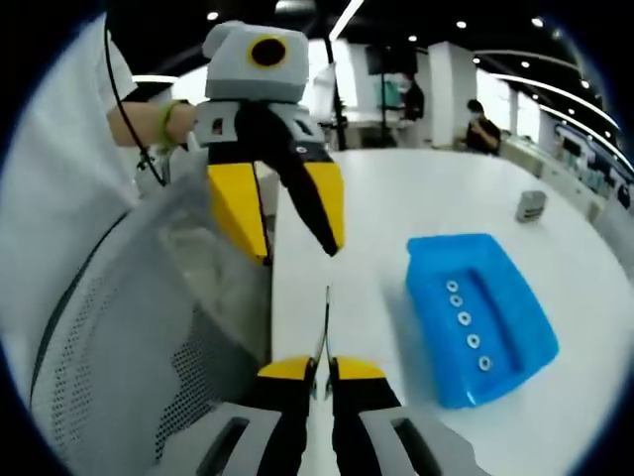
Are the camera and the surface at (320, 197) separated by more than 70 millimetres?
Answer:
Yes
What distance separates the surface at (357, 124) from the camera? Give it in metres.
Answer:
Roughly 1.769 metres
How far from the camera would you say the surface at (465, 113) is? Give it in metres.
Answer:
Roughly 2.403 metres
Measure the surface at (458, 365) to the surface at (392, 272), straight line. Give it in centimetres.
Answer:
Roughly 14.8 centimetres
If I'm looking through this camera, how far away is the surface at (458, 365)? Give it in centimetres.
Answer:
Roughly 10.6 centimetres
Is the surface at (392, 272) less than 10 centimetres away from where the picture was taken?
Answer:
No
